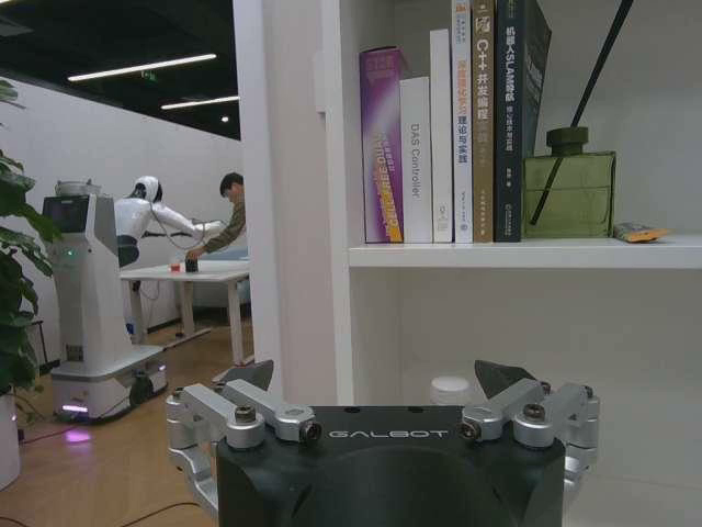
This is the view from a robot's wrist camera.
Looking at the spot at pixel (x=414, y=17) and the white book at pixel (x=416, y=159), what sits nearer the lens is the white book at pixel (x=416, y=159).
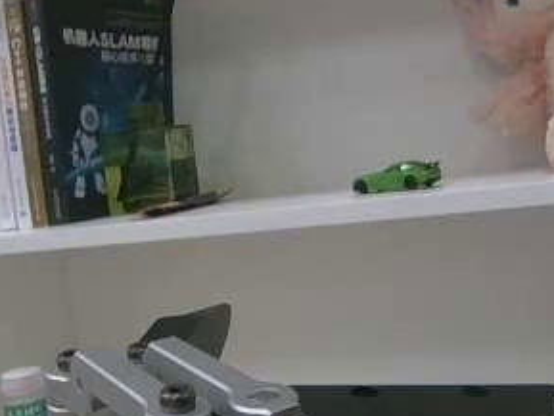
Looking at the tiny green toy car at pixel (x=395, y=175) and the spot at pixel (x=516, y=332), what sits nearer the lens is the tiny green toy car at pixel (x=395, y=175).
